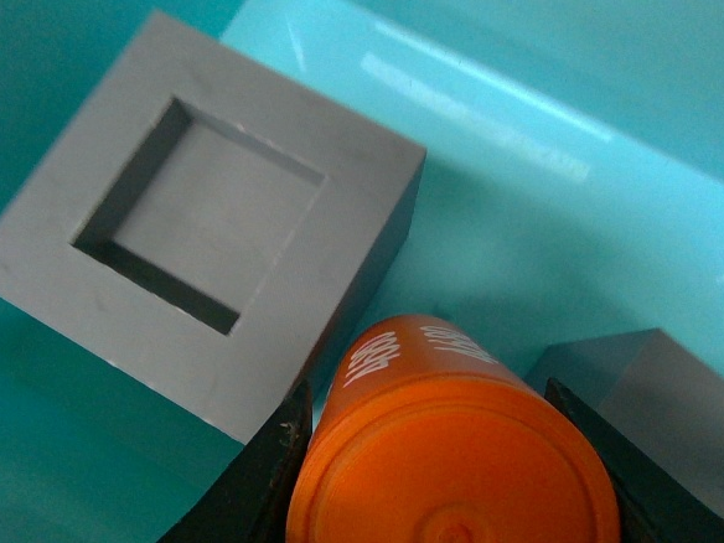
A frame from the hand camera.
Okay, the square-recess cube at (201, 222) versus the cylinder at (455, 476): which one's closer to the camera? Answer: The cylinder
Which is closer: pixel (604, 198), pixel (156, 384)? Answer: Pixel (156, 384)
hey which is further back, pixel (102, 124) or pixel (609, 320) Answer: Pixel (609, 320)
Give me the range from the camera to pixel (339, 181). Answer: Around 120 millimetres
What's the as-the-crow-flies distance from the square-recess cube at (201, 222) to pixel (609, 320)? Answer: Around 154 millimetres
Measure how far pixel (339, 181) and the cylinder at (455, 476) are from each other. Answer: Around 77 millimetres
